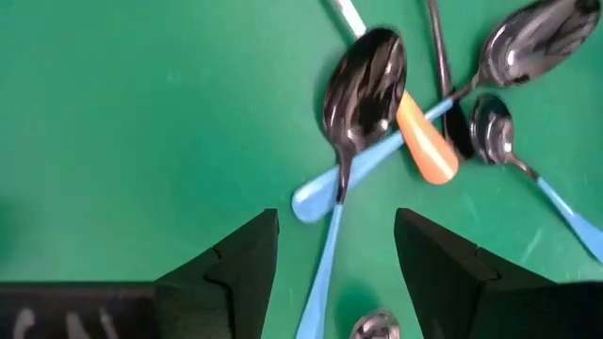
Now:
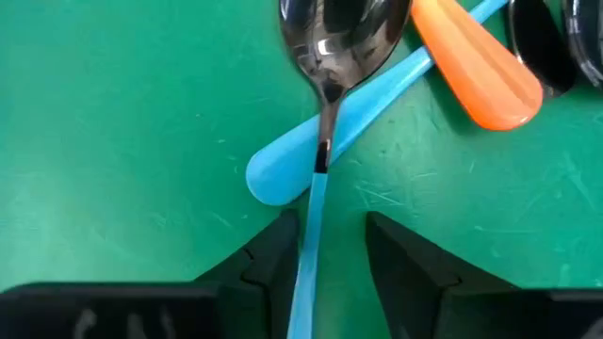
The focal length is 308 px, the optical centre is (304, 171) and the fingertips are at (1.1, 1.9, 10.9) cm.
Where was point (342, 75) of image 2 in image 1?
[355, 144]
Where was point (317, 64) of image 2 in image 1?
[343, 134]
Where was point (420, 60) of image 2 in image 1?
[397, 140]
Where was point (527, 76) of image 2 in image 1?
[452, 157]
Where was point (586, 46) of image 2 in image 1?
[479, 141]
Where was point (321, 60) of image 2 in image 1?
[346, 132]
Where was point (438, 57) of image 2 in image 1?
[407, 139]
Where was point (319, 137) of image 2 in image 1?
[339, 180]
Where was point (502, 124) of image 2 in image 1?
[439, 180]
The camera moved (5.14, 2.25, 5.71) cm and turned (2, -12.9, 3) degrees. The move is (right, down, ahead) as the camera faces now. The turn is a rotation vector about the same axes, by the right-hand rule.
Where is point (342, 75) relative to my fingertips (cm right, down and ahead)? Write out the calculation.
Match in image 1: (355, 144)
Lens distortion: small
Without the rotation = (355, 144) rotated by (-2, 12.9, -3) degrees = (429, 149)
Disparity in x = 429 − 342 = 87 px
Pixels from centre = 429 − 304 = 125 px
Depth = (focal length × move right − pixels from centre × move ahead) / disparity = (308 × 5.14 − 125 × 5.71) / 87 = (1583.12 − 713.75) / 87 = 869.37 / 87 = 10.0 cm
Right of the camera = (x − centre x) × depth / focal length = (342 − 304) × 10.0 / 308 = 1.2 cm
Down from the camera = (y − centre y) × depth / focal length = (75 − 171) × 10.0 / 308 = -3.1 cm
Offset = (right, down, depth) − fingertips = (1.2, -3.1, 10.0) − (1.1, 1.9, 10.9) = (0.1, -5.0, -0.9) cm
If I closed now, would that point be between the fingertips? no
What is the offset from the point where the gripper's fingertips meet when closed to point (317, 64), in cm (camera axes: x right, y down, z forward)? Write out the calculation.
Match in image 1: (343, 134)
Lens distortion: small
Without the rotation = (343, 134) rotated by (-2, 12.9, -3) degrees = (415, 139)
Disparity in x = 415 − 317 = 98 px
Pixels from centre = 415 − 304 = 111 px
Depth = (focal length × move right − pixels from centre × move ahead) / disparity = (308 × 5.14 − 111 × 5.71) / 98 = (1583.12 − 633.81) / 98 = 949.31 / 98 = 9.7 cm
Right of the camera = (x − centre x) × depth / focal length = (317 − 304) × 9.7 / 308 = 0.4 cm
Down from the camera = (y − centre y) × depth / focal length = (64 − 171) × 9.7 / 308 = -3.4 cm
Offset = (right, down, depth) − fingertips = (0.4, -3.4, 9.7) − (1.1, 1.9, 10.9) = (-0.7, -5.3, -1.2) cm
If I closed now, would that point be between the fingertips? no
